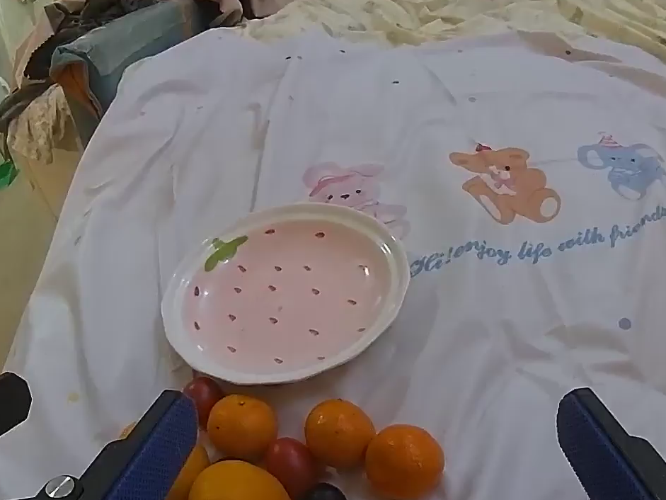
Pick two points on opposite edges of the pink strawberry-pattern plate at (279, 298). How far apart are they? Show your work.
True size ≈ 19.7 cm
Edges: (170, 342), (401, 244)
Size in the image = √((401 - 170)² + (342 - 244)²) = 251 px
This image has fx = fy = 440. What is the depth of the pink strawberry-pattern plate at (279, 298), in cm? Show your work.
Depth = focal length · true size / size in the image = 440 · 19.7 / 251 = 34.5 cm
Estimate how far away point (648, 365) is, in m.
0.27
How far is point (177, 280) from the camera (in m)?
0.35
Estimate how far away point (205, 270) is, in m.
0.37
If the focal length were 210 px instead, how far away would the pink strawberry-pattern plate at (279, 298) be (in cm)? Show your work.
Depth = focal length · true size / size in the image = 210 · 19.7 / 251 = 16.5 cm
